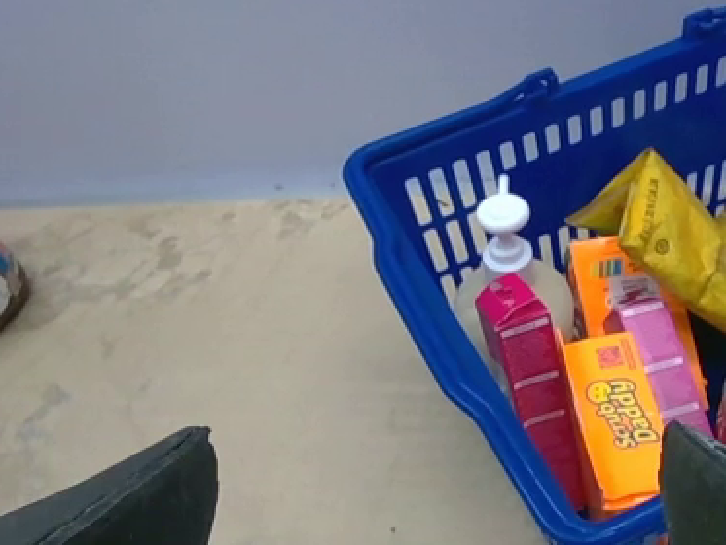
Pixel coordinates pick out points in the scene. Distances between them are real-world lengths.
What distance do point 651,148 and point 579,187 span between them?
56 millimetres

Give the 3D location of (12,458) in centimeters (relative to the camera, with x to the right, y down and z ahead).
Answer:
(-28.4, 15.2, 63.9)

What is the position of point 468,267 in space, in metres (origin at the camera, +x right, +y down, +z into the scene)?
(0.075, -0.003, 0.544)

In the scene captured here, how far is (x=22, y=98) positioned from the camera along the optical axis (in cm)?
82.2

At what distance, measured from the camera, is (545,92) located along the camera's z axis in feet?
1.577

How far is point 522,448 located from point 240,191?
566 millimetres

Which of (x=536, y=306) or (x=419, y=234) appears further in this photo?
(x=419, y=234)

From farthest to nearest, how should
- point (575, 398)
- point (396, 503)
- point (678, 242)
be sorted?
point (396, 503)
point (678, 242)
point (575, 398)

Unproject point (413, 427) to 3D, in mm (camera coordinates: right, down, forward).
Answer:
(39, 117, 572)

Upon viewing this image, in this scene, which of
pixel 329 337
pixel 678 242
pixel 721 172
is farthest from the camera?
pixel 329 337

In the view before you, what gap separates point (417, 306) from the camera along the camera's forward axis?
1.247 feet

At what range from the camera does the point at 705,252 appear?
460mm

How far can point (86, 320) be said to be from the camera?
736 millimetres

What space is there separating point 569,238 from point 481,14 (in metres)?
0.217

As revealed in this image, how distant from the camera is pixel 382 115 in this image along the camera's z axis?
747mm

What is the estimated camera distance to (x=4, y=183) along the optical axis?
91.9cm

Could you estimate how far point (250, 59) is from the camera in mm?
734

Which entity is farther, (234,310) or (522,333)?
(234,310)

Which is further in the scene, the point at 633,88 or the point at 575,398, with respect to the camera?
the point at 633,88

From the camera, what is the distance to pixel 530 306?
41.1 cm

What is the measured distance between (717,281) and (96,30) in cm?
58.7

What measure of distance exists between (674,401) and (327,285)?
0.343 metres

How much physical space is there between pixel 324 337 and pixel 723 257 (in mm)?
328
